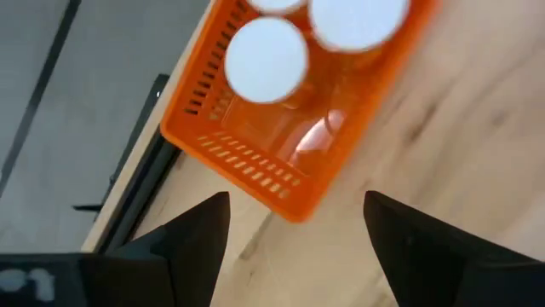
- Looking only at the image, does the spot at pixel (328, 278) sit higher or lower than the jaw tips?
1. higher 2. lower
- 2. lower
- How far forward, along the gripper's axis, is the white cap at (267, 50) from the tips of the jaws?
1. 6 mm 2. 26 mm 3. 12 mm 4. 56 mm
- 4. 56 mm
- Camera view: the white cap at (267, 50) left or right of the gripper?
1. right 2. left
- 2. left
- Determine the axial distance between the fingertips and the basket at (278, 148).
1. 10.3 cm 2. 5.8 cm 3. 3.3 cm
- 1. 10.3 cm
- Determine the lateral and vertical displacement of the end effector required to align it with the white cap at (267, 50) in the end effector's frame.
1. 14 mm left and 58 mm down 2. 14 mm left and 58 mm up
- 2. 14 mm left and 58 mm up
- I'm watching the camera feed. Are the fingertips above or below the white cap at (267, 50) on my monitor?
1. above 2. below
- 2. below
